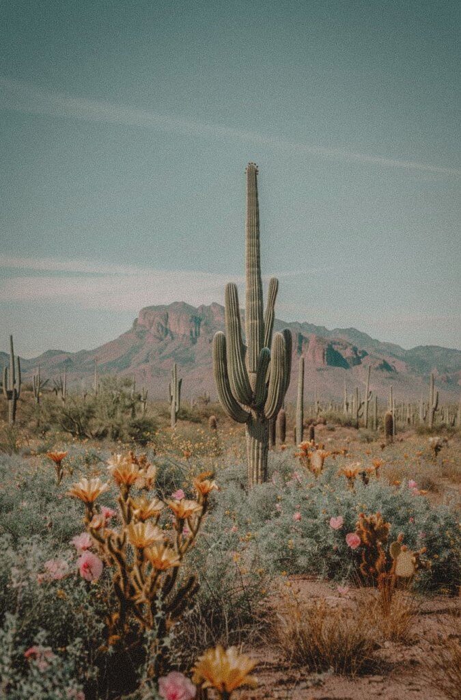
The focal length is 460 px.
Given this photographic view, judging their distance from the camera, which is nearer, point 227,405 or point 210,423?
point 227,405

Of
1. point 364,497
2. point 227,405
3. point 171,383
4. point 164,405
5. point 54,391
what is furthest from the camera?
point 164,405

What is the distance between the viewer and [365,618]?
3115 millimetres

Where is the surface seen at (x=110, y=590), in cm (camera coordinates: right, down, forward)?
(-69, 139, 265)

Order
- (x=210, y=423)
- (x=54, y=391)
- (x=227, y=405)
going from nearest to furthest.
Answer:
(x=227, y=405) < (x=210, y=423) < (x=54, y=391)

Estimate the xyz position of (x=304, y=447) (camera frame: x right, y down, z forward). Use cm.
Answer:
(89, 118, 554)

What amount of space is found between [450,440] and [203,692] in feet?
60.8

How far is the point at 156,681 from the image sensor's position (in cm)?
212

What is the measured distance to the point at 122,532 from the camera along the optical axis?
2.04m

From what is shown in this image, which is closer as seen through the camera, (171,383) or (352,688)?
(352,688)

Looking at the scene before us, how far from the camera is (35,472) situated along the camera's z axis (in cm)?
608

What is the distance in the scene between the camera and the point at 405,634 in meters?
3.05

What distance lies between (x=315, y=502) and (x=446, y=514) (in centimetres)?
134

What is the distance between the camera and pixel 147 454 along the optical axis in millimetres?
8234

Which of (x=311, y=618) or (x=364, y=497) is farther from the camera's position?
(x=364, y=497)

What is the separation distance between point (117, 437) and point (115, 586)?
495 inches

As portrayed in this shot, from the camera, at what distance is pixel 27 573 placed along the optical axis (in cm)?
235

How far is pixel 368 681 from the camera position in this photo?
2631mm

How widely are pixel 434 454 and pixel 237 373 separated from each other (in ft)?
22.6

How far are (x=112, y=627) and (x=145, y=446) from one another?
38.4 feet

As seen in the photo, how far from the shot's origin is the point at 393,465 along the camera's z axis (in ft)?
33.9

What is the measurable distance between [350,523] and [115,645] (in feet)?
8.87

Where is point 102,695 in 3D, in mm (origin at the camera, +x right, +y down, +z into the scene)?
(-609, 1637, 2172)
